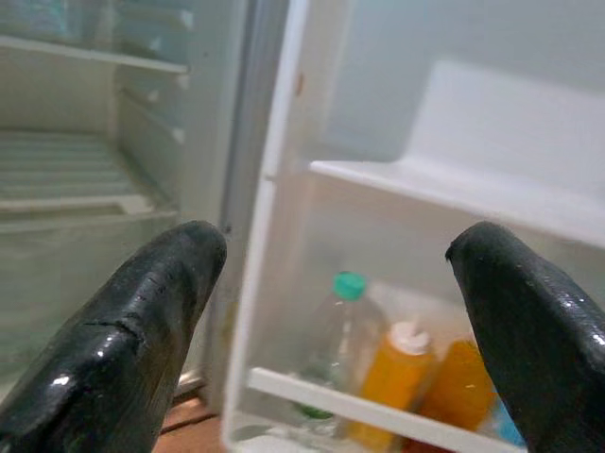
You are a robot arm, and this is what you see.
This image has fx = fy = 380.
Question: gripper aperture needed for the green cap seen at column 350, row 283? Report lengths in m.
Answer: 0.028 m

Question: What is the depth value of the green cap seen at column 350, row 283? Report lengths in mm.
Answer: 342 mm

